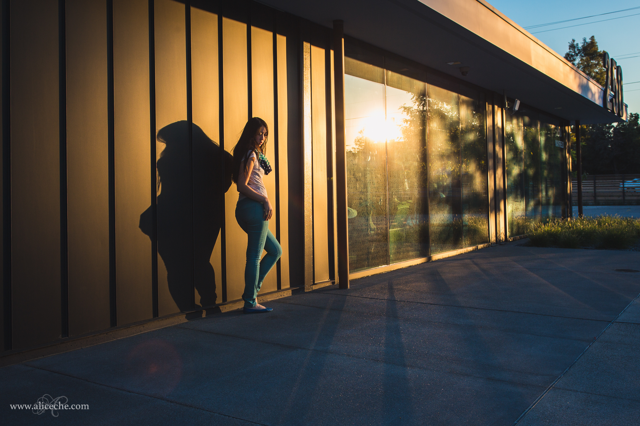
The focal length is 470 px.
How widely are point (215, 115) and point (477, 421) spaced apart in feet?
12.5

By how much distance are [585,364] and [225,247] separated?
11.1 ft

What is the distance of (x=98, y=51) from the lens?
3.89 metres

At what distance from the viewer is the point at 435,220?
9.03m

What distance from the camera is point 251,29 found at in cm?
539

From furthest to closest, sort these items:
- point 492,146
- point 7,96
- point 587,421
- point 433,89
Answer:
point 492,146 > point 433,89 > point 7,96 > point 587,421

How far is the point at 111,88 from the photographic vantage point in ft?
13.0

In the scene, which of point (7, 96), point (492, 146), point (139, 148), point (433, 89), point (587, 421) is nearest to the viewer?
point (587, 421)

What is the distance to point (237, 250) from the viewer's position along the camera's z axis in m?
5.12

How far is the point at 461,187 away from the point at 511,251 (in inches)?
66.9

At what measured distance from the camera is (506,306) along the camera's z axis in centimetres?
490

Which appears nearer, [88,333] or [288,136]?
[88,333]

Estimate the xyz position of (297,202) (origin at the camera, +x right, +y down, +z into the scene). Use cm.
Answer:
(-29, -13, 596)

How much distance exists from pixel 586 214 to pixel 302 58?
1975 centimetres

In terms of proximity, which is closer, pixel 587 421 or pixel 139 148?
pixel 587 421

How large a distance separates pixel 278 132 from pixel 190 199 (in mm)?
1594

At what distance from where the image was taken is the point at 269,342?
378cm

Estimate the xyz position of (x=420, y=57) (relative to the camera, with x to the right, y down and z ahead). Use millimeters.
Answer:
(1756, -2719, 8172)

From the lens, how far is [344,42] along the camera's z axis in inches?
270

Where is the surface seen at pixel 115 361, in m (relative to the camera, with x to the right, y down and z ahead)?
(-1.47, 1.07, 3.36)

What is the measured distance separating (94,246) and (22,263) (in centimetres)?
54

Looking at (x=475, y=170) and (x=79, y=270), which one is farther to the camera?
(x=475, y=170)

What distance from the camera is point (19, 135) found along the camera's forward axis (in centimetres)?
337
